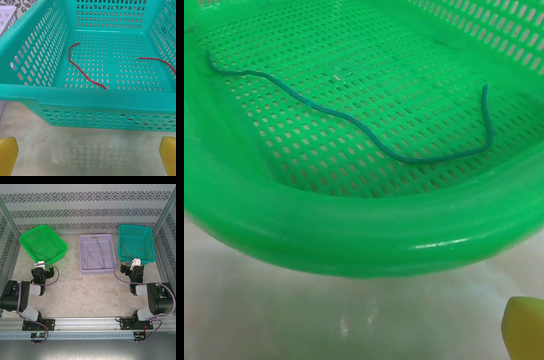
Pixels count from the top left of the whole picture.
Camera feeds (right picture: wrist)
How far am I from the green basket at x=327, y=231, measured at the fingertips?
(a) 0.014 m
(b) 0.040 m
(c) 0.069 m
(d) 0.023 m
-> (b) 0.040 m
